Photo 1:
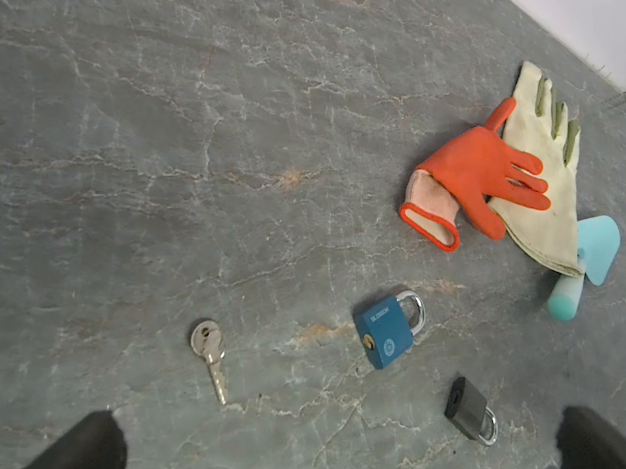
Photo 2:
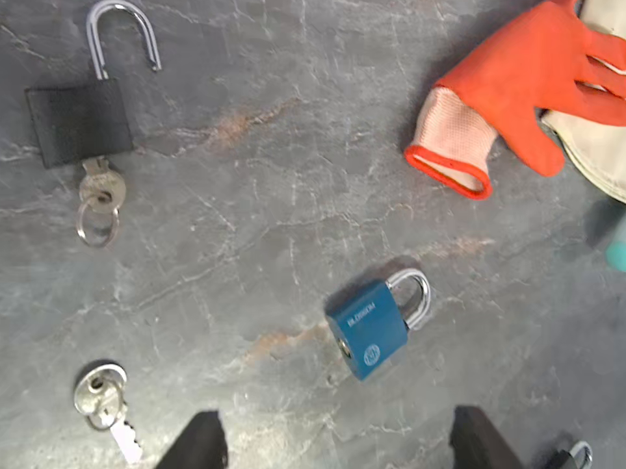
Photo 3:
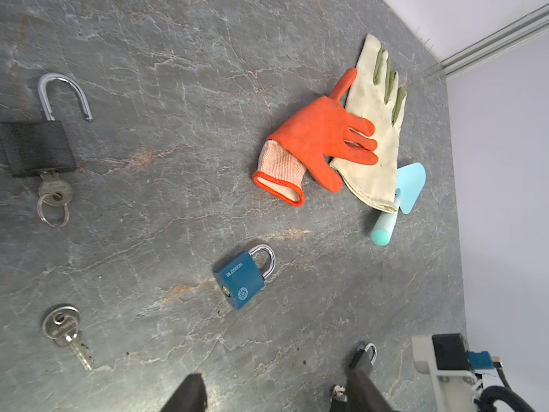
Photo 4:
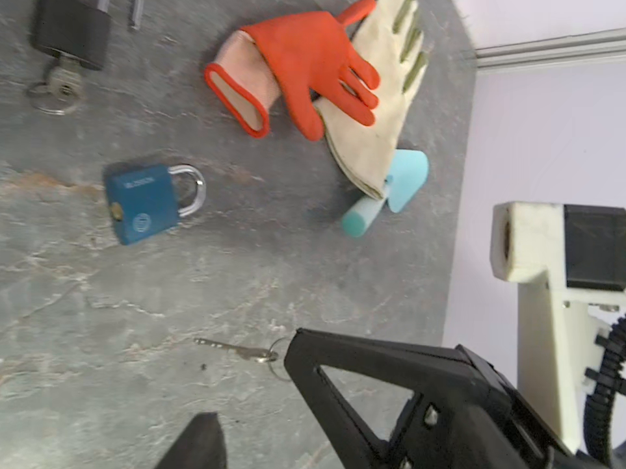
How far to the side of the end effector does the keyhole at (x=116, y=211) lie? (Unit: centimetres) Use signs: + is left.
+11.7
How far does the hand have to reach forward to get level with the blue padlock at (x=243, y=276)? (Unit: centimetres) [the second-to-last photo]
13.7
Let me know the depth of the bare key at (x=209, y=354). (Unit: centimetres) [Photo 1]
24.5
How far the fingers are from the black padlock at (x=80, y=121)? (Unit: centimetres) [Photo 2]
14.1
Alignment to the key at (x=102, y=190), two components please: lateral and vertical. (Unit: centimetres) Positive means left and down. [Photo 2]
(+9.0, -0.8)
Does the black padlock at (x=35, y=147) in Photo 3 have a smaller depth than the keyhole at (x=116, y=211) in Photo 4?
Yes
